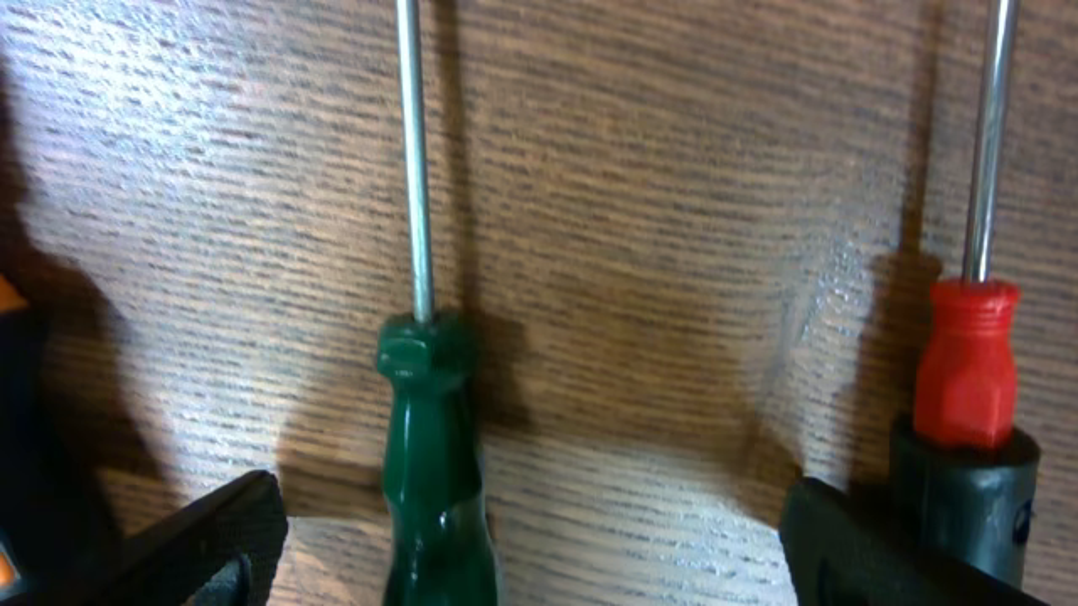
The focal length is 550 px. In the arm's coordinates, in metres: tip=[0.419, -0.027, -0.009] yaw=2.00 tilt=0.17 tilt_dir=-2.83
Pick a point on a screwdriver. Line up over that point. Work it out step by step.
Screwdriver: at (443, 573)
Where the gripper would land: (532, 490)
Offset right in the image ~ -0.014 m
Offset up in the image ~ -0.005 m
Image right, in the arm's axes = (cos(yaw), sin(yaw)) = (cos(2.00), sin(2.00)) = (-0.416, 0.909)
Image up, in the arm's axes = (-sin(yaw), cos(yaw)) = (-0.909, -0.416)
Move = offset right * image right + offset up * image up = -0.014 * (-0.416, 0.909) + (-0.005) * (-0.909, -0.416) = (0.010, -0.011) m
Goal = tip + move = (0.419, -0.027) + (0.010, -0.011) = (0.429, -0.038) m
Distance to move = sqrt(0.010**2 + (-0.011)**2) = 0.015 m
Lined up to begin with (within 0.02 m)? 0.015 < 0.02, so yes
